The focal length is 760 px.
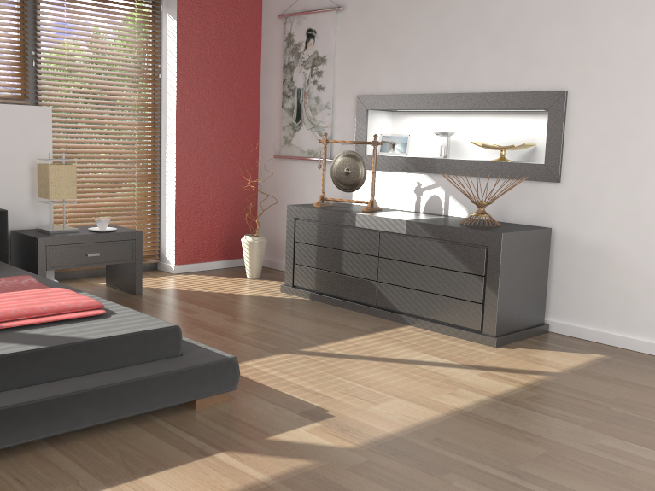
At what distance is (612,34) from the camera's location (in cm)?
403

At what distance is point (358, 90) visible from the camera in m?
5.37

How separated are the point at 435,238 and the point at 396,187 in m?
0.96

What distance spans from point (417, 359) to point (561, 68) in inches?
73.0

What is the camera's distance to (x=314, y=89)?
18.5ft

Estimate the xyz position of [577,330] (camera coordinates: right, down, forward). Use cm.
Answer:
(140, 48, 427)

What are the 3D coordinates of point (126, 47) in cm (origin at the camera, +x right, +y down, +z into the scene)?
(-147, -145, 552)

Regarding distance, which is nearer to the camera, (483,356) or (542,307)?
(483,356)

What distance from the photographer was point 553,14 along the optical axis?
4264mm

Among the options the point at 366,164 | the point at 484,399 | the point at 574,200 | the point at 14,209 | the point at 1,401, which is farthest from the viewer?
the point at 366,164

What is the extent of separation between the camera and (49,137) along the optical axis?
486 centimetres

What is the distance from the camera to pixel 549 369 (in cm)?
366

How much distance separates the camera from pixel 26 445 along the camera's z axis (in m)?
2.53

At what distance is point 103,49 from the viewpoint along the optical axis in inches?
213

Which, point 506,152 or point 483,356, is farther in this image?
point 506,152

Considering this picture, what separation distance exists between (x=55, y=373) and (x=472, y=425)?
154cm

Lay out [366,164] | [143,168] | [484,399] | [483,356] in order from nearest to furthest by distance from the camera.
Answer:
[484,399]
[483,356]
[366,164]
[143,168]

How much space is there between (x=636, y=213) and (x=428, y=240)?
1104 millimetres

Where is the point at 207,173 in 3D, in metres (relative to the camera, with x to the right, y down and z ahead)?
(-0.94, -0.56, 5.87)

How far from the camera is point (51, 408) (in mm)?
2473

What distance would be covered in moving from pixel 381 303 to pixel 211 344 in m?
1.19

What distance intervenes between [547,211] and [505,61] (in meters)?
0.93

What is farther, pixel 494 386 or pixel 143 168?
pixel 143 168
